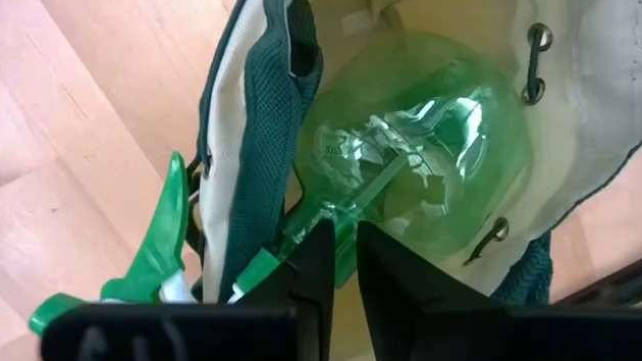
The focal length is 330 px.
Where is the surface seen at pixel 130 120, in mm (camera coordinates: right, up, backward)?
(-123, 39, -211)

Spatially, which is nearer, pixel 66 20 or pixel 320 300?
pixel 320 300

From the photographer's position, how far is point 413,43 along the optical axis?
20.2 centimetres

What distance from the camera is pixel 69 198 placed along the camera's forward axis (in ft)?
0.714

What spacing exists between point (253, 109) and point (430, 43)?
15.2 centimetres

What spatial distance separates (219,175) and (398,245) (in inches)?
2.05

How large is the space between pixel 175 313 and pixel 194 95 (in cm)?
20.2

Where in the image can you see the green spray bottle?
[421,171]

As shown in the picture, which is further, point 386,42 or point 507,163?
point 386,42

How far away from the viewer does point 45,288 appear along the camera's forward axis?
231 millimetres

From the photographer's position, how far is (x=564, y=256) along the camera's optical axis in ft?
0.959

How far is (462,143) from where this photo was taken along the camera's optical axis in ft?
0.553

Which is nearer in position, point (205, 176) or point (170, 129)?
point (205, 176)

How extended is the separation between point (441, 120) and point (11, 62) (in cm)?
25.2

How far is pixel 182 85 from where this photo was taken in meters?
0.210

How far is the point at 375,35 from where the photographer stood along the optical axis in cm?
20.6

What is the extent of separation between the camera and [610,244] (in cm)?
29.6

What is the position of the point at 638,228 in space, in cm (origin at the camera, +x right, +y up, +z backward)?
(28.2, -4.3, -29.5)
